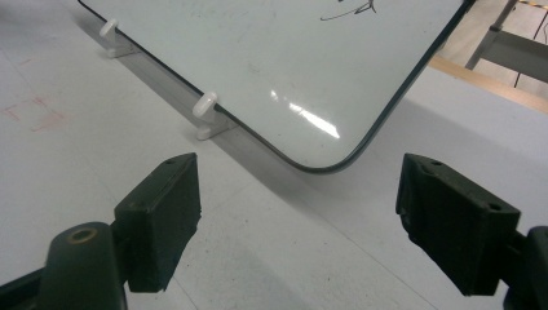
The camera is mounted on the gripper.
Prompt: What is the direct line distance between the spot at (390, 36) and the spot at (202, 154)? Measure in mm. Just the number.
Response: 156

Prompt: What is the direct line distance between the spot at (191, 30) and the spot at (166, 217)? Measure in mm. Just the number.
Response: 218

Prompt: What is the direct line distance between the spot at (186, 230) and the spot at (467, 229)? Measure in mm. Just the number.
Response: 77

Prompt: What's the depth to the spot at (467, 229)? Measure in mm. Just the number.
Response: 70

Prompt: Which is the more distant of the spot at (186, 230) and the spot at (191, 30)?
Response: spot at (191, 30)

